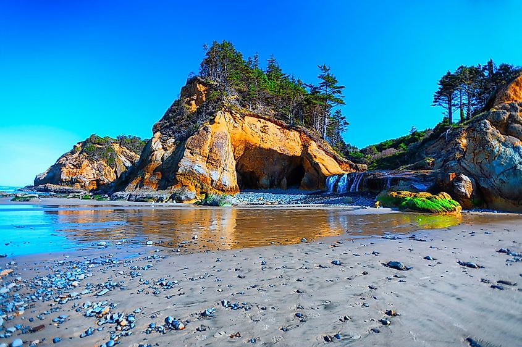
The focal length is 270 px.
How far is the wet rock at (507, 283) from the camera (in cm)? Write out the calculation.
Edge pixels: (496, 281), (516, 284)
Real size ≈ 25.8 cm
Size in pixels = √((516 - 496)² + (284 - 281)²) = 20 px
Distance = focal length × real size / size in pixels = 270 × 25.8 / 20 = 348.3 cm
